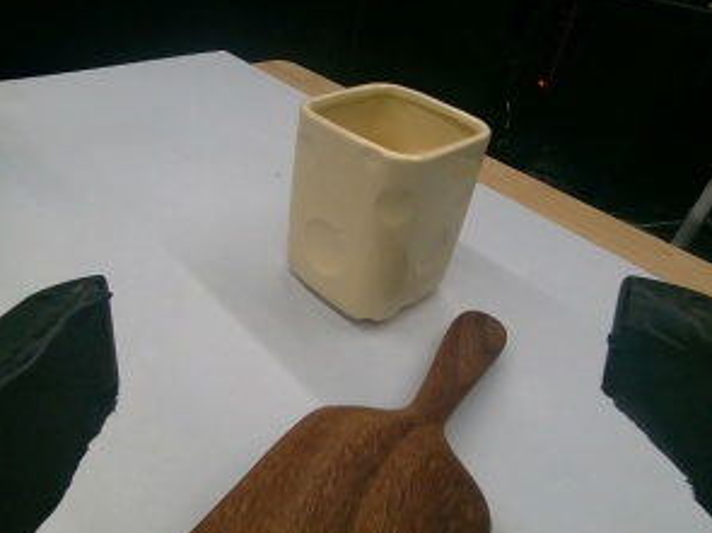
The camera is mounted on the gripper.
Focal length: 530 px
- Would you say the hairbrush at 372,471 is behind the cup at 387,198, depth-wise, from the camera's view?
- No.
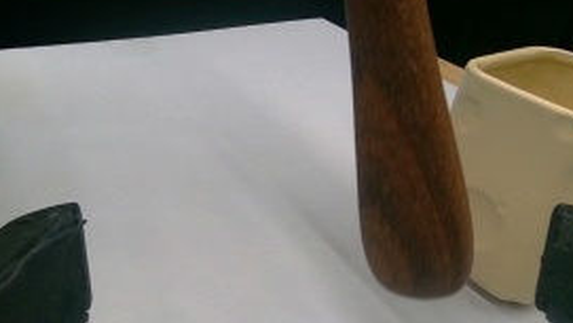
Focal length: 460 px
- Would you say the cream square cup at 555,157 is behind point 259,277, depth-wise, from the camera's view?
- No.
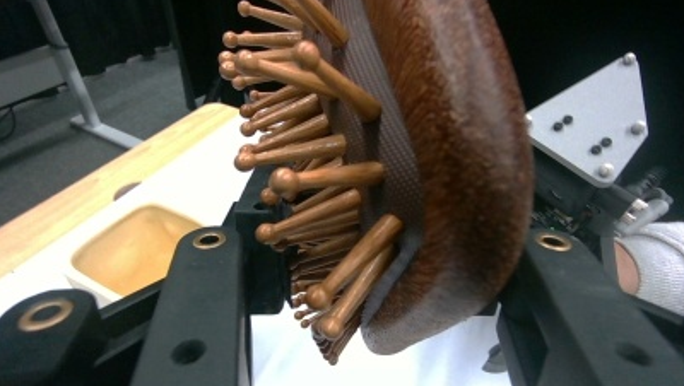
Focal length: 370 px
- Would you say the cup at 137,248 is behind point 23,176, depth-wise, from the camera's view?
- No.
